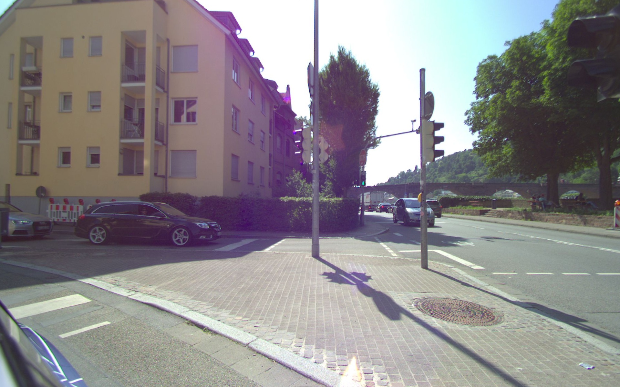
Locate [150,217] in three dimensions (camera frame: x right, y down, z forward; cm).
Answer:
(-547, 86, 1139)

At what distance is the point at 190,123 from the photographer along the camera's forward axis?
20605mm

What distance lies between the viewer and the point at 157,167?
1745cm

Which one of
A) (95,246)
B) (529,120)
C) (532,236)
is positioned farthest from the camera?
(529,120)

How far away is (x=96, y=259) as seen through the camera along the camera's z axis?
7.39 metres

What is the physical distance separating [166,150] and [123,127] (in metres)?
2.30

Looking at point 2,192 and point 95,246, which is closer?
point 95,246

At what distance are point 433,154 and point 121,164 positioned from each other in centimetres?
1556

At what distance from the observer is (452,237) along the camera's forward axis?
13179 mm

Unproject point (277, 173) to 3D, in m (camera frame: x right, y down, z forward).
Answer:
(-2.63, -1.68, 30.22)

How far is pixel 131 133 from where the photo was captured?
685 inches

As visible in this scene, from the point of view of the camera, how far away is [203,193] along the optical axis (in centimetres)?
1703

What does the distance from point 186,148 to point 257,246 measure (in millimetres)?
8886

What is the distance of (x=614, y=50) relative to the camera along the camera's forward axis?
1.96m

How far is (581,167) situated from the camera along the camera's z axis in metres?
30.8

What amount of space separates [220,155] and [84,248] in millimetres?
8374

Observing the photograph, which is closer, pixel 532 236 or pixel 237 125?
pixel 532 236

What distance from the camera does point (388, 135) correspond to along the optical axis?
17.0 meters

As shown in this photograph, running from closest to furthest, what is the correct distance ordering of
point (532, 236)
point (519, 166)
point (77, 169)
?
point (532, 236)
point (77, 169)
point (519, 166)

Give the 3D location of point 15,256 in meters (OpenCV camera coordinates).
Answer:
(-6.93, 1.49, 7.72)

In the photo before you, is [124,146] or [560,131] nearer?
[124,146]

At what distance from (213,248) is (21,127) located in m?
14.8

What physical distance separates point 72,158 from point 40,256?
12840 mm
